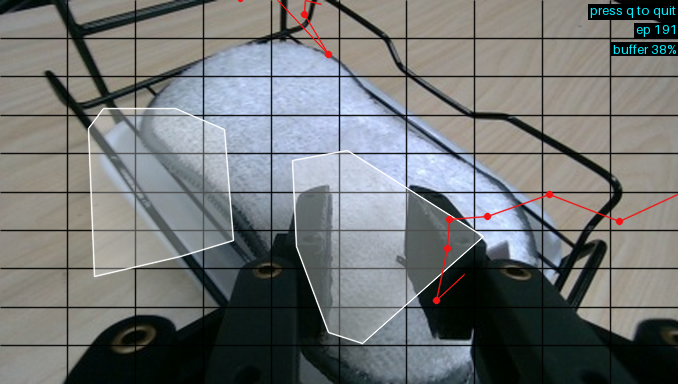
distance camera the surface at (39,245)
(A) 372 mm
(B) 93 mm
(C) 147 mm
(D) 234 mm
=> C
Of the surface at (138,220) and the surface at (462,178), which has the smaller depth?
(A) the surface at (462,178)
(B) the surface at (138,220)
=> A
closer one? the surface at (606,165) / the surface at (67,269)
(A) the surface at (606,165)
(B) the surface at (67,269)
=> B
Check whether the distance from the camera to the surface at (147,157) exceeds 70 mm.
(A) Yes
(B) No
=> A
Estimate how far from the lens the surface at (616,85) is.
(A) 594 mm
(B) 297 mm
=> B
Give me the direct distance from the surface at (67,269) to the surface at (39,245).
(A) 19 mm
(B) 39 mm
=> A
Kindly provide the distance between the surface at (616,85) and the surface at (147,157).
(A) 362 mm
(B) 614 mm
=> A
